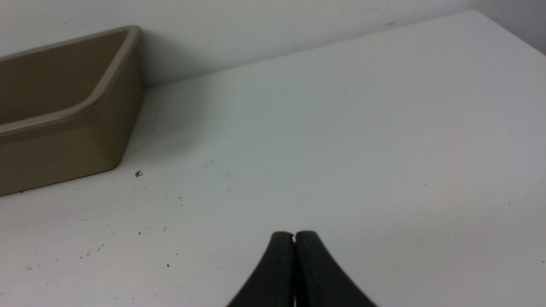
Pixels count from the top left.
[request] What is the distance between point (x=144, y=279) and point (x=371, y=108), measured point to point in metres?
[reply] 0.285
[request] What is the depth value of point (x=371, y=108) in metres?
[reply] 0.429
[request] How much further from the camera does point (x=12, y=70) appear to be than point (x=310, y=265) in metres?
[reply] 0.437
[request] Checking: how far is point (x=9, y=121) from my camera right now in metres?
[reply] 0.572
[request] how far is it point (x=9, y=121) to point (x=12, y=70)
(Unit: metres)
[reply] 0.086
[request] Work out how far point (x=144, y=279) is from the camera's viewpoint. (Unit: metres)
[reply] 0.310
